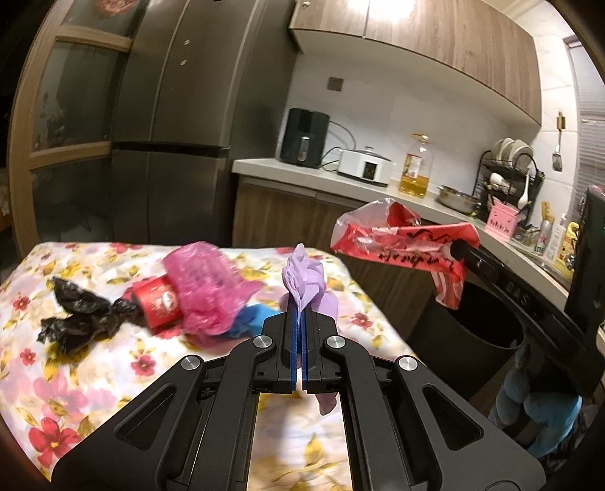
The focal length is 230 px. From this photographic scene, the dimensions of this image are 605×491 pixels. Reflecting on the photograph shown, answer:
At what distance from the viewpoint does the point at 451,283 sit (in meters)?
0.171

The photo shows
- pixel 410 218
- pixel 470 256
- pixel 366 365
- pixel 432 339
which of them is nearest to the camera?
pixel 366 365

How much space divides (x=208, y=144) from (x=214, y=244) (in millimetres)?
396

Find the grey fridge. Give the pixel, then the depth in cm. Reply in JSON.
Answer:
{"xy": [181, 113], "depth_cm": 68.6}

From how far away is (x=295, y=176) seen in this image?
32.43 inches

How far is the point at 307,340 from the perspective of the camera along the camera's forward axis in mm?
86

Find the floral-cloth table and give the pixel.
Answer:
[75,362]

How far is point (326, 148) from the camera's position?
1.283 meters

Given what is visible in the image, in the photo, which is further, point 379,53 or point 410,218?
point 379,53

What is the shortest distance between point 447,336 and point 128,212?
1255mm

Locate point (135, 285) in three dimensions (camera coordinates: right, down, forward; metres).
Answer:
(-0.255, 0.071, 0.287)

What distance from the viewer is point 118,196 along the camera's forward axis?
0.879 metres

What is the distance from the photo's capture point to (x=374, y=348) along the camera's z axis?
306 mm

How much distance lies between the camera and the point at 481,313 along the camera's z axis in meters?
0.379

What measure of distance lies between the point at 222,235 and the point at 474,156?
1.570m

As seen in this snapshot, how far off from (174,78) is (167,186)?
45.2cm

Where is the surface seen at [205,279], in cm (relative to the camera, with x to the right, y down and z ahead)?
(-10.3, 4.2, 23.3)

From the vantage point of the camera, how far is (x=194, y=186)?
0.780 meters

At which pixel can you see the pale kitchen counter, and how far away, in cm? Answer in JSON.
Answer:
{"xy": [340, 181], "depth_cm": 81.9}

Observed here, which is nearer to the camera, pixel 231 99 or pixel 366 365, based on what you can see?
pixel 366 365
